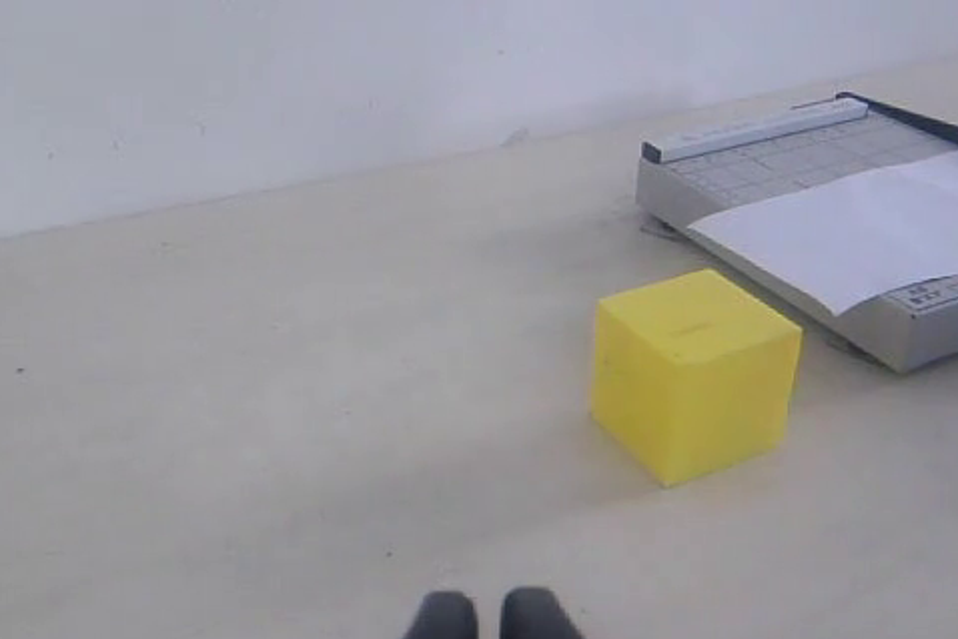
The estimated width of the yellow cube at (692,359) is 3.5 inches.
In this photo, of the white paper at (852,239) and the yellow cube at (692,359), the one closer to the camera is the yellow cube.
